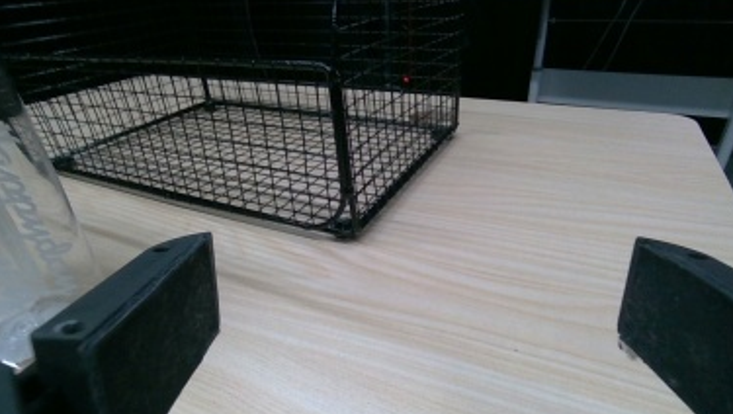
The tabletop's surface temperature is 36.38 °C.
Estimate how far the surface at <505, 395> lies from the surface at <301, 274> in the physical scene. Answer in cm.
12.1 cm

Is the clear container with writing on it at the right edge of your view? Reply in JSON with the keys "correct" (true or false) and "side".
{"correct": false, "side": "left"}

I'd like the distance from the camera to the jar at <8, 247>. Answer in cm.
16.0 cm

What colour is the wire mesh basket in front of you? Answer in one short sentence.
The wire mesh basket is black.

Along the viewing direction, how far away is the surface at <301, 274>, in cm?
23.5 cm

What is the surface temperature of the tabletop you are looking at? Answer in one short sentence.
The tabletop's surface temperature is 36.38 °C.

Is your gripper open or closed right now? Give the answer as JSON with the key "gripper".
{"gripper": "open"}

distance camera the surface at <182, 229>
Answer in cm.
28.5 cm

